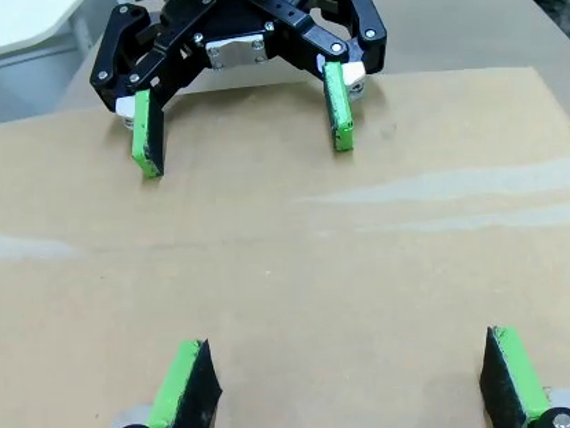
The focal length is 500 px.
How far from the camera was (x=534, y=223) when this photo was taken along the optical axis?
175 millimetres

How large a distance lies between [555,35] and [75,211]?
0.561m

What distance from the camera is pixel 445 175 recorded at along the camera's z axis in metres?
0.199

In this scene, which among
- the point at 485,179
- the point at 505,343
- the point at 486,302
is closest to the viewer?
the point at 505,343

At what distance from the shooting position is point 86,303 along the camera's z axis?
0.573ft

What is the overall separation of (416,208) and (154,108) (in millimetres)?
133

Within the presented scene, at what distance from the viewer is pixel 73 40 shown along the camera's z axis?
2.829ft

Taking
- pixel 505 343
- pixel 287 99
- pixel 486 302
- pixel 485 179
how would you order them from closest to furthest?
pixel 505 343 → pixel 486 302 → pixel 485 179 → pixel 287 99

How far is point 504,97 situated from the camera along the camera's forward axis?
0.233 metres

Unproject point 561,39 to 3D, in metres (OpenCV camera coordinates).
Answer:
(0.327, -0.211, 0.506)

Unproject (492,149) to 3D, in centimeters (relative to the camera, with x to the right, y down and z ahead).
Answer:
(9.2, -2.9, 20.7)

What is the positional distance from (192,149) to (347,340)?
0.126 m

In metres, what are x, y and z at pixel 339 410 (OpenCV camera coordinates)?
(0.015, 0.057, 0.135)

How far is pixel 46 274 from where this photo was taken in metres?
0.187

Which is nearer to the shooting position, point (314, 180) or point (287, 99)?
point (314, 180)

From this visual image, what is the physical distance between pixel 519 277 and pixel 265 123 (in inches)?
5.54

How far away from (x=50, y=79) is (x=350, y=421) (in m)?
2.010

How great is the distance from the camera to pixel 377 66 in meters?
0.228

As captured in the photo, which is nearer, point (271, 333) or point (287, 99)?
point (271, 333)

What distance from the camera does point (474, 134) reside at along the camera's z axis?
0.709 feet

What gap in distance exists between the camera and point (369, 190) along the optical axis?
19.8 cm

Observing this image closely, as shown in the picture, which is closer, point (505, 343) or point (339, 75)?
point (505, 343)

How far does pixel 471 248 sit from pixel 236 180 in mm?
101
